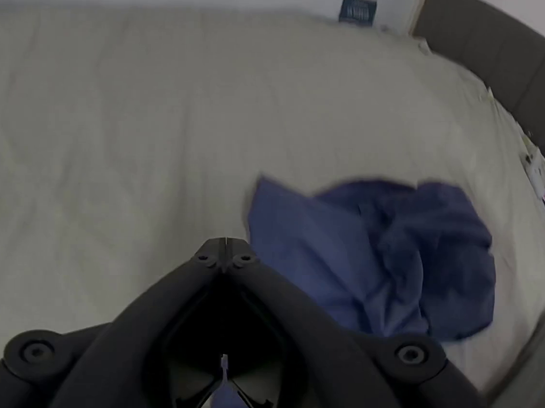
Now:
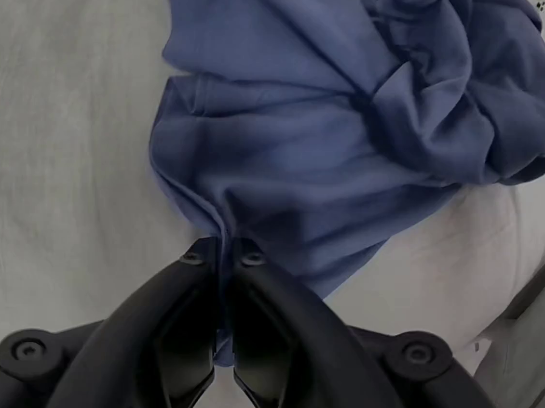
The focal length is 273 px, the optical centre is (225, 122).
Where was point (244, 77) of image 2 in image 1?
hidden
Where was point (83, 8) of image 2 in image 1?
[183, 221]
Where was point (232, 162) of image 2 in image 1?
hidden
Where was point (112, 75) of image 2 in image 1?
hidden
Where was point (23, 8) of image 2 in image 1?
[129, 201]
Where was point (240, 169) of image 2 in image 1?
hidden
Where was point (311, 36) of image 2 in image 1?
[336, 276]
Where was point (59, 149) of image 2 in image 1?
hidden
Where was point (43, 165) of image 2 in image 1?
hidden
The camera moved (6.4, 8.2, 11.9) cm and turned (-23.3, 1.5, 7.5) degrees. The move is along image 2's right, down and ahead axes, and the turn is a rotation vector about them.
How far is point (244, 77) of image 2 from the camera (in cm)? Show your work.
Same point in image 1: hidden, so can't triangulate
Depth by eye ≈ 14.7 cm
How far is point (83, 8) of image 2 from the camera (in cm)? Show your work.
Same point in image 1: (183, 221)
Lens distortion: too large to triangulate
Depth by eye ≈ 18.2 cm
